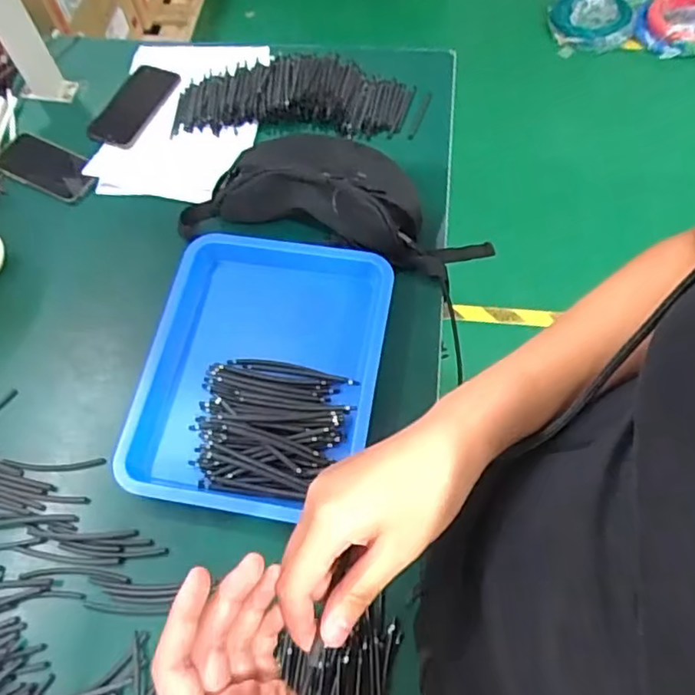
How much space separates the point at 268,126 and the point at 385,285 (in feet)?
1.04

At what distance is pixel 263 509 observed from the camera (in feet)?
2.01

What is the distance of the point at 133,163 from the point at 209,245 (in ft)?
0.70

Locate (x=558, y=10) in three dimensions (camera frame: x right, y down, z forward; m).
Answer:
(0.695, -1.108, 1.970)

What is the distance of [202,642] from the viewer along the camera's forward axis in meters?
0.30

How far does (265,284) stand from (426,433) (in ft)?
1.60

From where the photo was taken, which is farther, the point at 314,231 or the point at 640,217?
the point at 640,217

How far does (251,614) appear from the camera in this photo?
32.1 cm

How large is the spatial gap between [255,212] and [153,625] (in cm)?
49.6

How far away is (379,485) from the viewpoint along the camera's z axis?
12.60 inches

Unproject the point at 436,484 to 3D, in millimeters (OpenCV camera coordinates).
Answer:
(48, 74, 326)

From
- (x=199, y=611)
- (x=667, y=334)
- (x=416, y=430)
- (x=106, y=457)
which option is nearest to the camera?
(x=667, y=334)

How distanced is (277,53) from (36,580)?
2.539 ft

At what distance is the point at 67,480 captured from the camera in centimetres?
67.1

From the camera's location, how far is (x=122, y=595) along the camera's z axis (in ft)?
2.01

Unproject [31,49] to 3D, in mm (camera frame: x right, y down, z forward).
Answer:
(-467, -440, 885)

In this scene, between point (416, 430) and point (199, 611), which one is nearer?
point (199, 611)

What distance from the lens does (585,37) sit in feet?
6.40

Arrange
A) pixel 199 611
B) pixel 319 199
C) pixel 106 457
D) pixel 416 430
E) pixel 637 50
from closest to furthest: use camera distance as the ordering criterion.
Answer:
1. pixel 199 611
2. pixel 416 430
3. pixel 106 457
4. pixel 319 199
5. pixel 637 50

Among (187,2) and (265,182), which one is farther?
(187,2)

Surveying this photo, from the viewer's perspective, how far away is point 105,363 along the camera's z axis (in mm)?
744

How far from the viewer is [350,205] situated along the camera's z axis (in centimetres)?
74.4

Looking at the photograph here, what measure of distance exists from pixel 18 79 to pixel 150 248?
371mm
